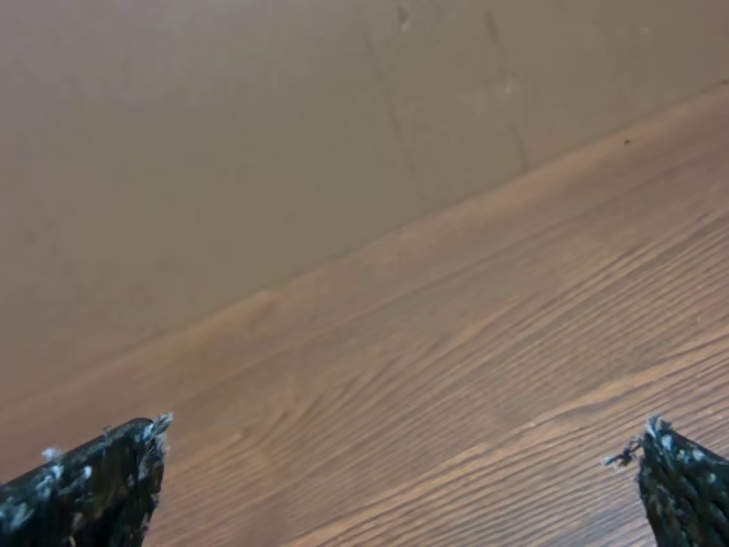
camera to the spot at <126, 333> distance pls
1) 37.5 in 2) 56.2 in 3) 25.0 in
3
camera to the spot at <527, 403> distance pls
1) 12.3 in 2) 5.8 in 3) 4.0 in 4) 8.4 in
1
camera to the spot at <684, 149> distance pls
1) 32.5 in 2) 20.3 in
2
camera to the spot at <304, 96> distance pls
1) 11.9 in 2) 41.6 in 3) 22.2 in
3
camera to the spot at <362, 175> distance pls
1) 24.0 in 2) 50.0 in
1
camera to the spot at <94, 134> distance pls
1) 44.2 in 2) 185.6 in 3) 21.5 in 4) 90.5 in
3
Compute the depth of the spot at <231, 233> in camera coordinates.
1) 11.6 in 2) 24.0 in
2
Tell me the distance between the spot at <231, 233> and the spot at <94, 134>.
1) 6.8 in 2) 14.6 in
1
